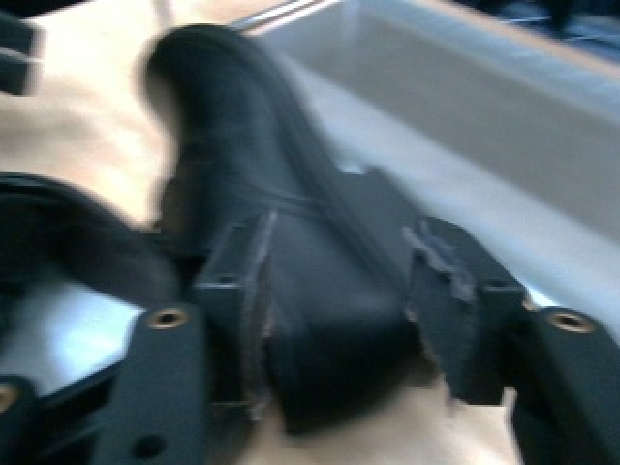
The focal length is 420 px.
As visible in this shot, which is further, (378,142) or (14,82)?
(378,142)

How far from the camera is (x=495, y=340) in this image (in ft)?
0.249

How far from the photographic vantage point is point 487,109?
0.367 meters

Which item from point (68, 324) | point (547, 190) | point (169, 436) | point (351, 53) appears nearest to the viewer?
point (169, 436)

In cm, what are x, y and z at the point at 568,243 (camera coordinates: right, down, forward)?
(16.9, 0.7, 27.8)

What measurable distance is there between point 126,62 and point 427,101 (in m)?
0.289

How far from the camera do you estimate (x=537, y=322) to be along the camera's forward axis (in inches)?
2.73

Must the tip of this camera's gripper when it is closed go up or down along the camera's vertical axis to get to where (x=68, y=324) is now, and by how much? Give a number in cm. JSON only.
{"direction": "down", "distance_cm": 4.4}

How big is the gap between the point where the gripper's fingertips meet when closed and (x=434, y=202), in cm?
20.4

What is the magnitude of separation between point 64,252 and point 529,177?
318 millimetres

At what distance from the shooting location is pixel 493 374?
0.258 feet

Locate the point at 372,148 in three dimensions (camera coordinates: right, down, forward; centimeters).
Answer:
(4.9, -6.6, 33.2)

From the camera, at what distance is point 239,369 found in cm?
7.6

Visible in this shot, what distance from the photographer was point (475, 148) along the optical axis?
335 millimetres

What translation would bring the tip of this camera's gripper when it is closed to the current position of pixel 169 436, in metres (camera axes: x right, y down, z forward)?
(-0.022, 0.017, -0.064)

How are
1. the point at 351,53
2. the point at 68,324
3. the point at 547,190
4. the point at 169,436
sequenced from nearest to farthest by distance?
1. the point at 169,436
2. the point at 68,324
3. the point at 547,190
4. the point at 351,53

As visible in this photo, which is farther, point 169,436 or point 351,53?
point 351,53

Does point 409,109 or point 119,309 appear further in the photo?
point 409,109

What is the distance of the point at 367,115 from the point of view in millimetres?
359

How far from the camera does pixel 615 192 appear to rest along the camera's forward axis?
12.06 inches

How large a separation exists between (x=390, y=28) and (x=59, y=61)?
1.123 ft

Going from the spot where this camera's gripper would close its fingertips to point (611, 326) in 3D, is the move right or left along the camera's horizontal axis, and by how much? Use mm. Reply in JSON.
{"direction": "right", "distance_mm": 164}

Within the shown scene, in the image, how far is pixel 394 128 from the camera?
349 millimetres

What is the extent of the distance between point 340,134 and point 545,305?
191 millimetres

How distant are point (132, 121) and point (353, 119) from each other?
186 mm

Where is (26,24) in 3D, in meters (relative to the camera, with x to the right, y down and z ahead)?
(-0.197, -0.145, 0.285)

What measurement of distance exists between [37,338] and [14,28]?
21.6cm
